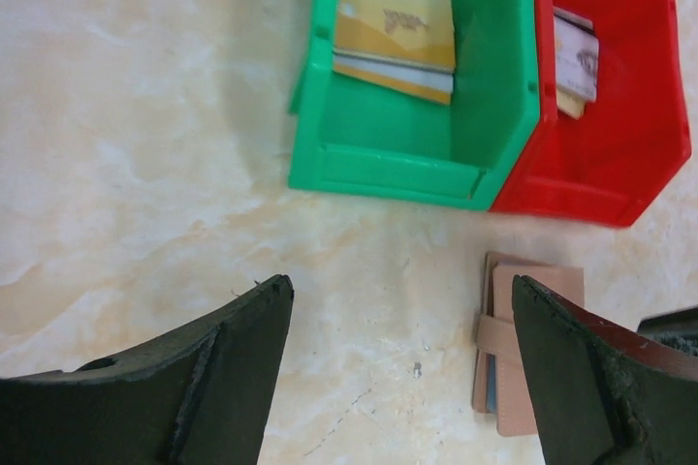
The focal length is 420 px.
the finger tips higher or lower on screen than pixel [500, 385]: higher
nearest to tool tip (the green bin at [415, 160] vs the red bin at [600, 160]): the green bin
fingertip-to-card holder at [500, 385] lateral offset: right: 6.1 cm
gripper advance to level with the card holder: 1.1 cm
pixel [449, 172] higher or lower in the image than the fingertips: higher
